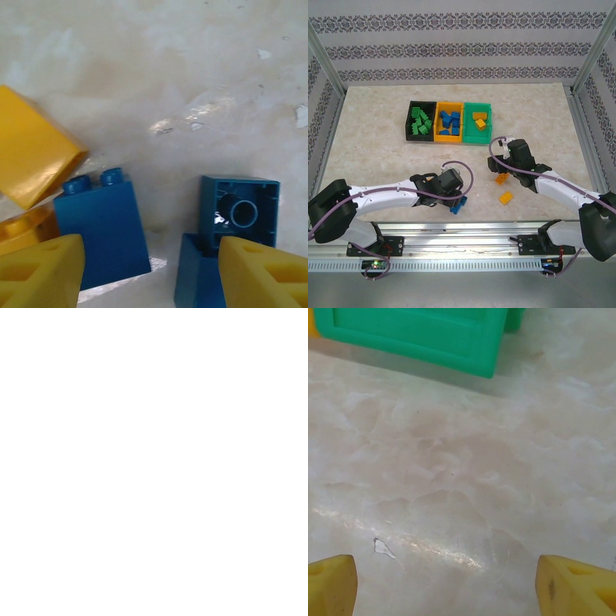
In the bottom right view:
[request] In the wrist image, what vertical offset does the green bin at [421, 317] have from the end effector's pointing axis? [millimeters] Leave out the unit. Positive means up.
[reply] 66
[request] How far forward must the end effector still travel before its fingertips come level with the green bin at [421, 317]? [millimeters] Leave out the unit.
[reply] 120
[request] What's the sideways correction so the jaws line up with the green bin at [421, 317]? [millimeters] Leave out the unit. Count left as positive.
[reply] 13
